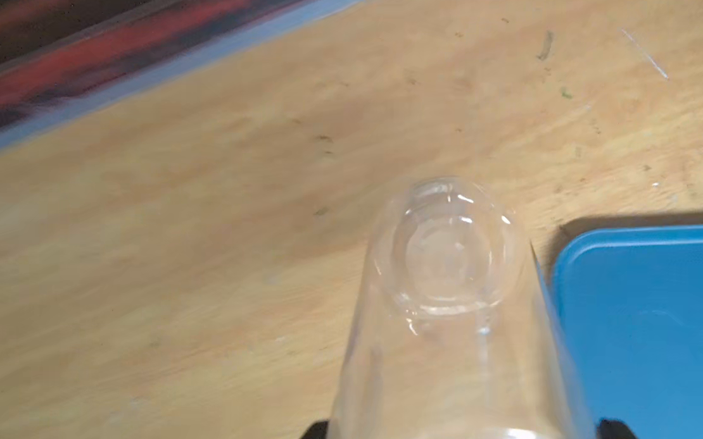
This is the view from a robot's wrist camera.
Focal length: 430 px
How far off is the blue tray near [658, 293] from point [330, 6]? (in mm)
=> 333 mm.
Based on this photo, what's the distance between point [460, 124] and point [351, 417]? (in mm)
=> 262 mm.
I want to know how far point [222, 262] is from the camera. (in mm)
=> 355 mm.
